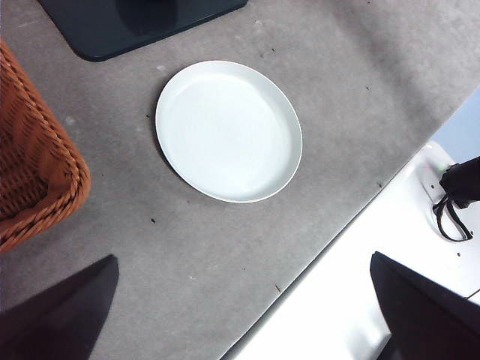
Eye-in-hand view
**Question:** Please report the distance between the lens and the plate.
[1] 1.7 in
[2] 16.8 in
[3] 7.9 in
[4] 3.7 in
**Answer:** [2]

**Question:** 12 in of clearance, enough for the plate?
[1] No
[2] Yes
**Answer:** [2]

